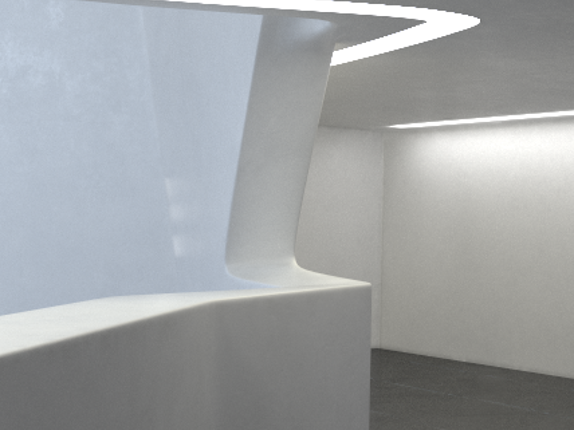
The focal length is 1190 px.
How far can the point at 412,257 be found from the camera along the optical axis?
20311 mm

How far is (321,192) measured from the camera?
20316mm

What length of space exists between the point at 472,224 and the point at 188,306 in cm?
1162

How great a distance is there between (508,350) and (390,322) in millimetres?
2968

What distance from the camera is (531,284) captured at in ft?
58.8

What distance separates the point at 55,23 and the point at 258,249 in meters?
4.80

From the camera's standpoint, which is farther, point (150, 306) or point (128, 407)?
point (150, 306)

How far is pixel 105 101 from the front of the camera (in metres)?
14.8

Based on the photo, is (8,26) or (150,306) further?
(8,26)

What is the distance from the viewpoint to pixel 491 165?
737 inches

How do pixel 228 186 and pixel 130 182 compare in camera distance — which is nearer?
pixel 228 186

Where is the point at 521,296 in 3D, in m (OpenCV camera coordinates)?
(3.61, 1.26, 18.10)

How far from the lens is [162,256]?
14339mm

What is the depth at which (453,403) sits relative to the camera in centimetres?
1467

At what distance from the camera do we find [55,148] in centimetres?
1521

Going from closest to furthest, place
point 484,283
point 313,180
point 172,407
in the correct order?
point 172,407 → point 484,283 → point 313,180

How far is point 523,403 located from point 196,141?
5359 millimetres

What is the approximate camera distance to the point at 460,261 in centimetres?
1928

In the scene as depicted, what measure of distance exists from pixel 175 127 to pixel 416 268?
25.1ft

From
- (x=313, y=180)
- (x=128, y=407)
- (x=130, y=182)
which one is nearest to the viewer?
(x=128, y=407)

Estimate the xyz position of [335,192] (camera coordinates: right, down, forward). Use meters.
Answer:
(0.85, -0.39, 20.49)

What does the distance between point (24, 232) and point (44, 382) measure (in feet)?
33.2

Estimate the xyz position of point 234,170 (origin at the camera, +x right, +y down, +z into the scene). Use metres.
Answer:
(-0.51, -0.43, 11.74)
